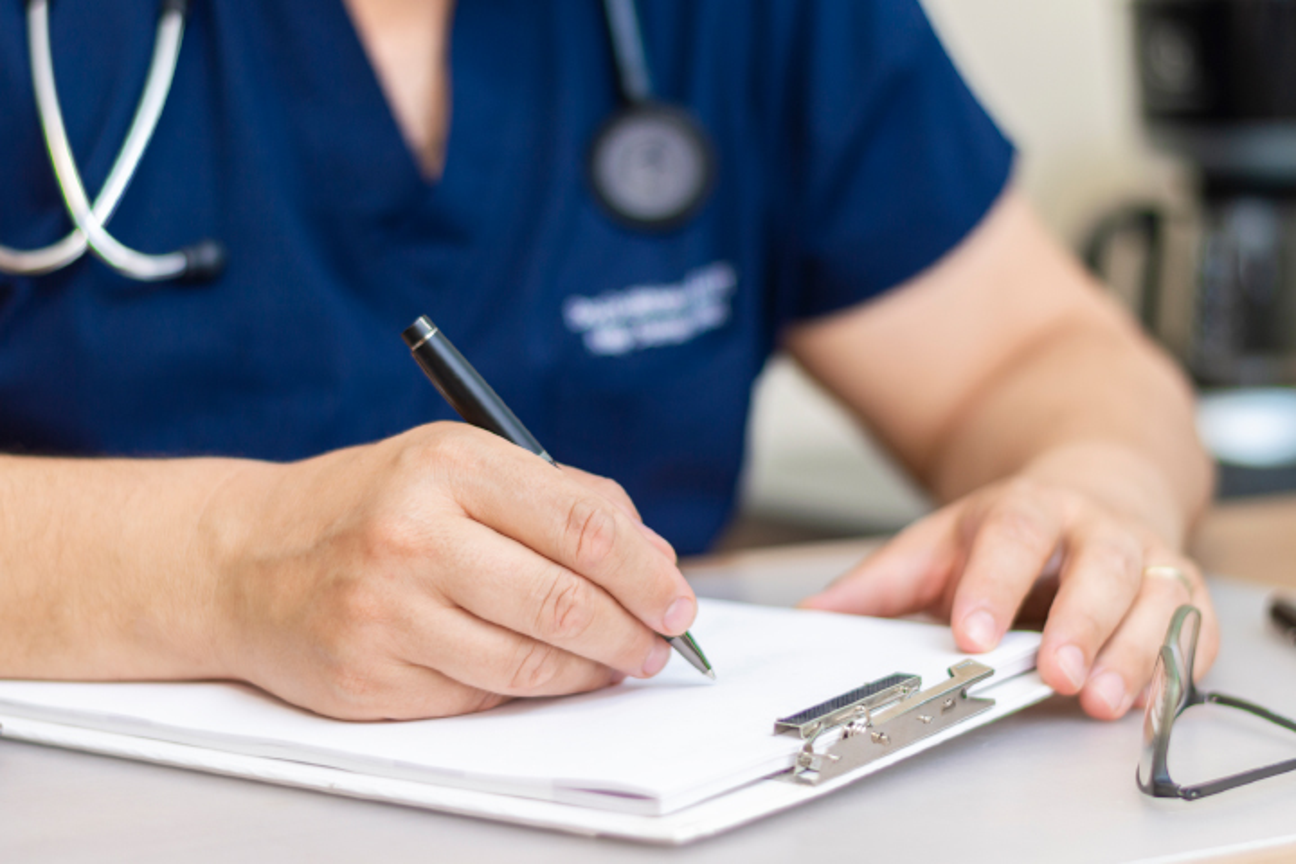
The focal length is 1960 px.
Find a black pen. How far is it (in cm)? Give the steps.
Pixel: (495, 420)
Endpoints: (413, 326), (711, 675)
Size in the image = sqrt((711 - 413)**2 + (675 - 326)**2) = 459 px
Real size ~ 12.5 cm
Depth = focal length * real size / size in the image = 1960 * 12.5 / 459 = 53.4 cm
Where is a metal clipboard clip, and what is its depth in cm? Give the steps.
Pixel: (881, 720)
Endpoints: (780, 776), (992, 674)
Size in the image = sqrt((992 - 780)**2 + (776 - 674)**2) = 235 px
Real size ~ 6.1 cm
Depth = focal length * real size / size in the image = 1960 * 6.1 / 235 = 50.9 cm
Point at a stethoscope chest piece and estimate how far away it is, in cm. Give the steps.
Pixel: (652, 166)
Endpoints: (636, 105), (668, 229)
Size in the image = sqrt((668 - 636)**2 + (229 - 105)**2) = 128 px
Real size ~ 5.0 cm
Depth = focal length * real size / size in the image = 1960 * 5.0 / 128 = 76.6 cm
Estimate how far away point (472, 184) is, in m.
0.74
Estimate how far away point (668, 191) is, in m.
0.78
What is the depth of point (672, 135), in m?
0.78
